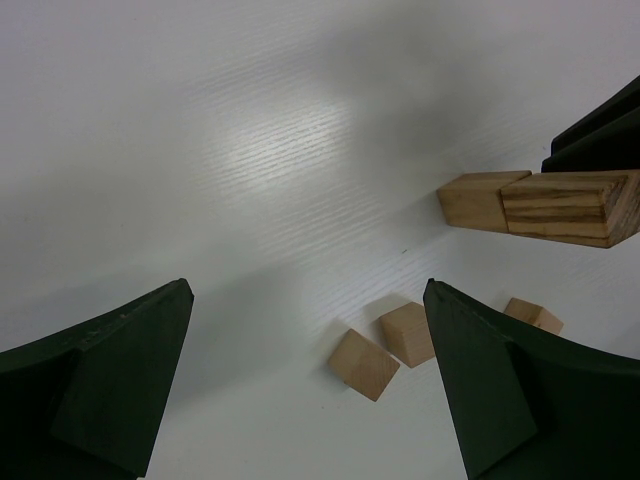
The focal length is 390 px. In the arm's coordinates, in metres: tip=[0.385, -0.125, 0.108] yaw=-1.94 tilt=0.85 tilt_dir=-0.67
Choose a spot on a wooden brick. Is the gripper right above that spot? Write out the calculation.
Wooden brick: at (365, 367)
Spot straight below the gripper: (260, 260)
Gap right in the picture: about 0.061 m
Gap up in the picture: about -0.068 m
Picture right, in the arm's axes = (cos(yaw), sin(yaw)) = (cos(-1.94), sin(-1.94)) = (-0.361, -0.933)
Picture up, in the arm's axes = (-sin(yaw), cos(yaw)) = (0.933, -0.361)
Move = gap right * picture right + gap up * picture up = 0.061 * (-0.361, -0.933) + (-0.068) * (0.933, -0.361) = (-0.085, -0.032) m
Target = tip + move = (0.385, -0.125) + (-0.085, -0.032) = (0.300, -0.157) m
Distance to move = sqrt((-0.085)^2 + (-0.032)^2) = 0.091 m
Lined up (within 0.02 m)? 0.091 >= 0.02, so no
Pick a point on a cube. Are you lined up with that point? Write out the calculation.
Cube: at (532, 314)
Spot straight below the gripper: (260, 260)
Gap right in the picture: about 0.205 m
Gap up in the picture: about -0.049 m
Picture right, in the arm's axes = (cos(yaw), sin(yaw)) = (cos(-1.94), sin(-1.94)) = (-0.361, -0.933)
Picture up, in the arm's axes = (-sin(yaw), cos(yaw)) = (0.933, -0.361)
Move = gap right * picture right + gap up * picture up = 0.205 * (-0.361, -0.933) + (-0.049) * (0.933, -0.361) = (-0.120, -0.174) m
Target = tip + move = (0.385, -0.125) + (-0.120, -0.174) = (0.265, -0.299) m
Distance to move = sqrt((-0.120)^2 + (-0.174)^2) = 0.211 m
Lined up (within 0.02 m)? 0.211 >= 0.02, so no
